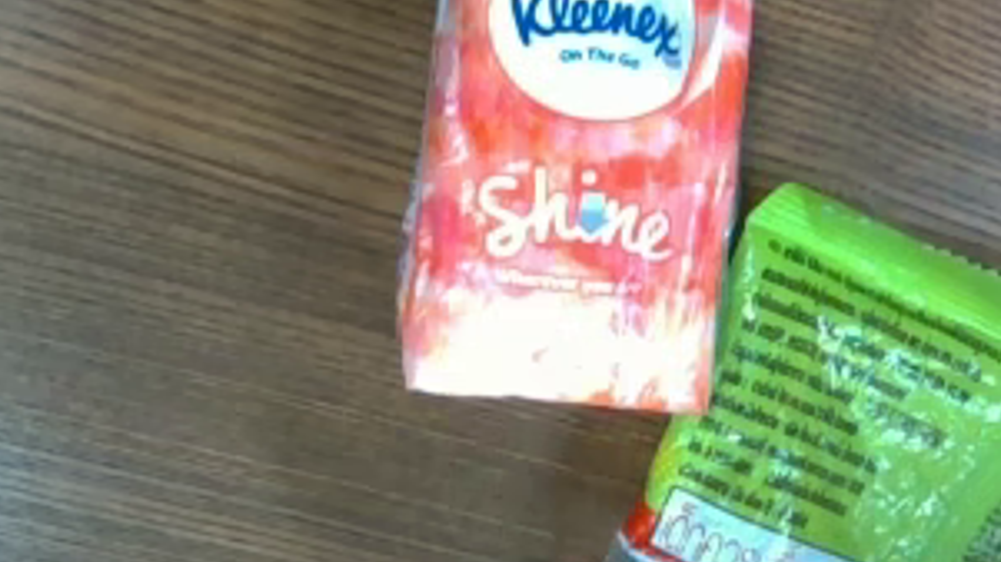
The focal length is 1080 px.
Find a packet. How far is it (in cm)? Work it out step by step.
Pixel: (590, 64)
Endpoints: (420, 159), (734, 194)
Span in the image = √((734 − 420)² + (194 − 159)²) = 316 px
Physical span ≈ 5.1 cm
Distance from the camera = focal length × physical span ÷ span in the image = 1080 × 5.1 ÷ 316 = 17.4 cm
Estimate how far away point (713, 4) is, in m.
0.170
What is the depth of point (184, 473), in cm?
21.9
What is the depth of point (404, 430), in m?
0.218
